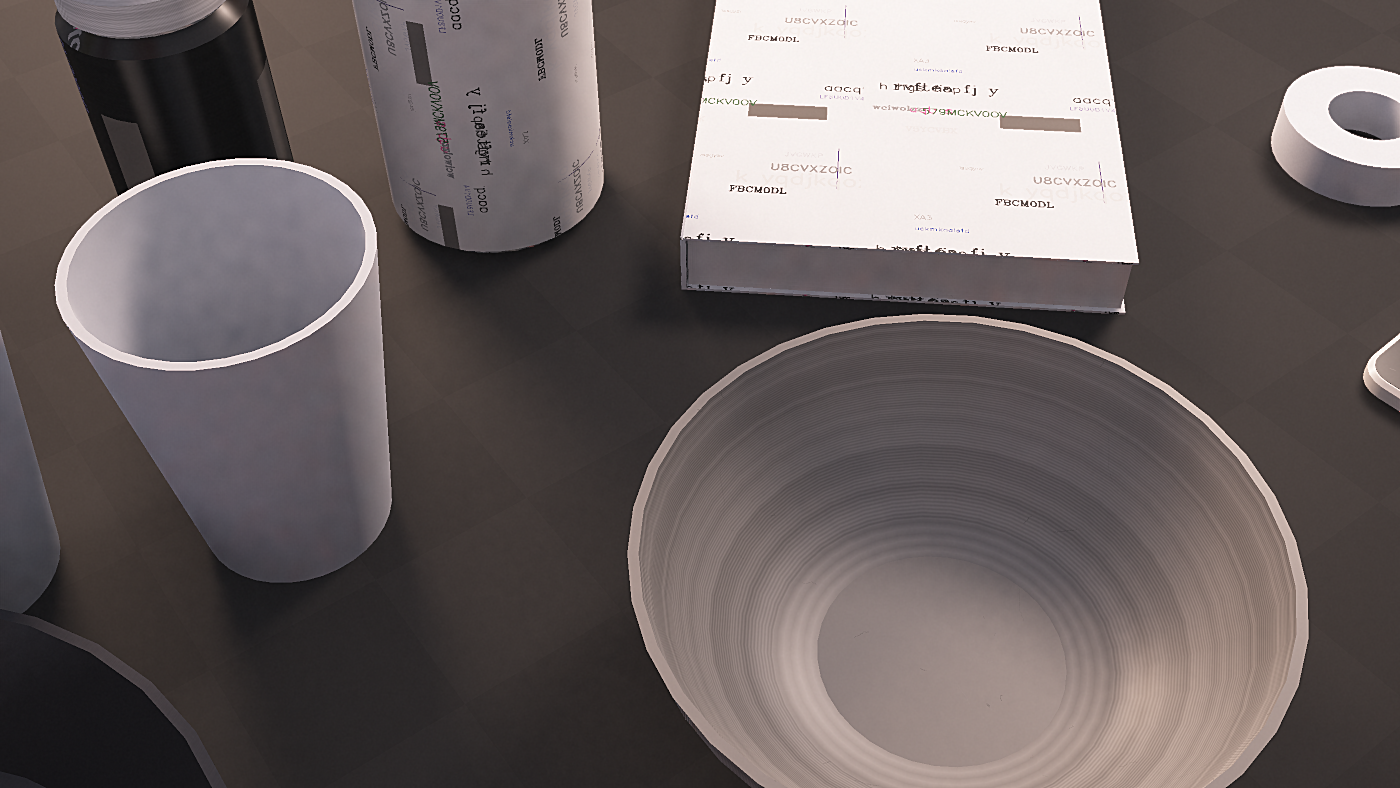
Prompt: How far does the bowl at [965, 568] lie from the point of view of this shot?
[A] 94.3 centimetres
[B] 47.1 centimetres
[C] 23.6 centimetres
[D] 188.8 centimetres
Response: B

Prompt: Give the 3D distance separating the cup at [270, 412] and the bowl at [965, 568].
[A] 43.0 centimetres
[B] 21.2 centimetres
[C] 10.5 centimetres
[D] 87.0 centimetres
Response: B

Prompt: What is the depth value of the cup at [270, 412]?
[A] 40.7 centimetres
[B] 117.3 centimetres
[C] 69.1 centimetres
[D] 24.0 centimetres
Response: A

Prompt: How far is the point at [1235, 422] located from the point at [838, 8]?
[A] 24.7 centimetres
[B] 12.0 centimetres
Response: A

